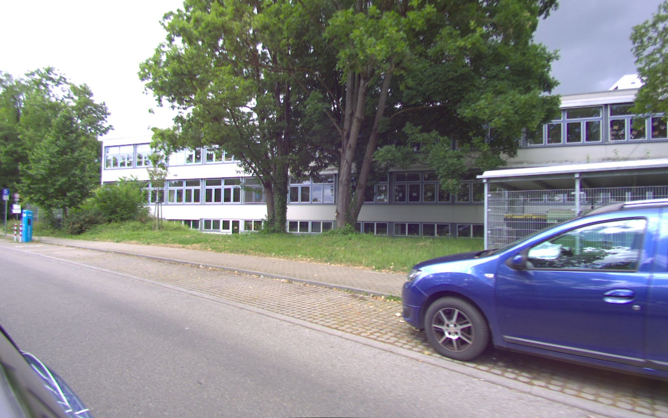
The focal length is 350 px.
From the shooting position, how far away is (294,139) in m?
20.9

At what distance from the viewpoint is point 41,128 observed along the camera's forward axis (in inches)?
1888

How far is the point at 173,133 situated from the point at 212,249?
8.58m

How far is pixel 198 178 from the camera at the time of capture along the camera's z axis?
112 ft

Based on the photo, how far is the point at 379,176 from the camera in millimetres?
19351

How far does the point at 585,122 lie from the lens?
75.4ft

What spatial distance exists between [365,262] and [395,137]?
1510 cm

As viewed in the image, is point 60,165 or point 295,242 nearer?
point 295,242

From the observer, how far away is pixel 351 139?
1559 centimetres

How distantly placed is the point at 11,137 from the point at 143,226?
115 ft

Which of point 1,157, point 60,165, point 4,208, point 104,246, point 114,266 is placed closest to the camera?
point 114,266

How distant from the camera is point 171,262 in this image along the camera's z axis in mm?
10918

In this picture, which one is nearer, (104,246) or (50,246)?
(104,246)

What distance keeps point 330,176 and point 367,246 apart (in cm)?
1776

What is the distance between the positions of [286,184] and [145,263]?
1037cm

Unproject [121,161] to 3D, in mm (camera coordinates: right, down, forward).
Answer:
(-24585, -5391, 41139)

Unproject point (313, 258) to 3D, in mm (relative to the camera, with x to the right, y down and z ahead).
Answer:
(-453, 1491, 10464)

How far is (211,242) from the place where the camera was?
1516 centimetres

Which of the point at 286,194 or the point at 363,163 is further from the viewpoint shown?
the point at 286,194

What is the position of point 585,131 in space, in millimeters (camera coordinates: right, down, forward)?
(16958, -4906, 22936)

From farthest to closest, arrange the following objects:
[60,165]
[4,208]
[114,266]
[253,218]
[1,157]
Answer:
1. [4,208]
2. [1,157]
3. [253,218]
4. [60,165]
5. [114,266]

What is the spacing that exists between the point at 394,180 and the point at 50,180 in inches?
940

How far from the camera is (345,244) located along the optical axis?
13500 mm
